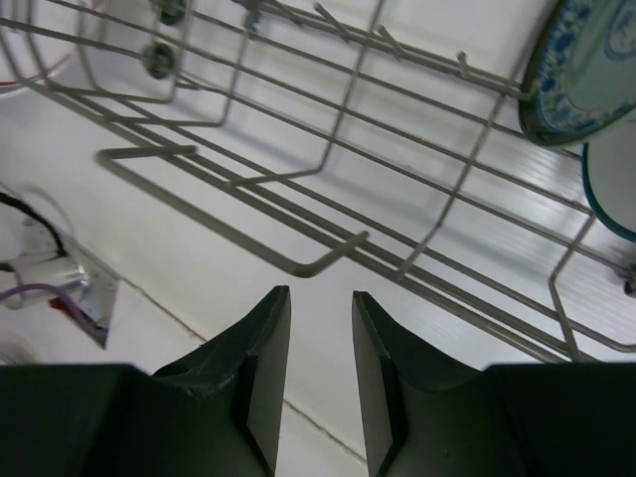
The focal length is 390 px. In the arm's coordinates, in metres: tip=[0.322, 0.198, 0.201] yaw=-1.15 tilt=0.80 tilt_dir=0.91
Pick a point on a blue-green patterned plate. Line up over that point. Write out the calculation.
Blue-green patterned plate: at (586, 70)
Spot straight below the gripper: (366, 268)
Offset right in the picture ~ 0.098 m
Offset up in the picture ~ 0.103 m
Picture right, in the arm's axes = (cos(yaw), sin(yaw)) = (cos(-1.15), sin(-1.15)) = (0.408, -0.913)
Picture up, in the arm's axes = (-sin(yaw), cos(yaw)) = (0.913, 0.408)
Move = offset right * picture right + offset up * picture up = 0.098 * (0.408, -0.913) + 0.103 * (0.913, 0.408) = (0.134, -0.047) m
New position = tip + move = (0.322, 0.198) + (0.134, -0.047) = (0.456, 0.151) m
Length of the move = sqrt(0.134**2 + (-0.047)**2) = 0.142 m
Already lined up (within 0.02 m)? 0.142 >= 0.02, so no
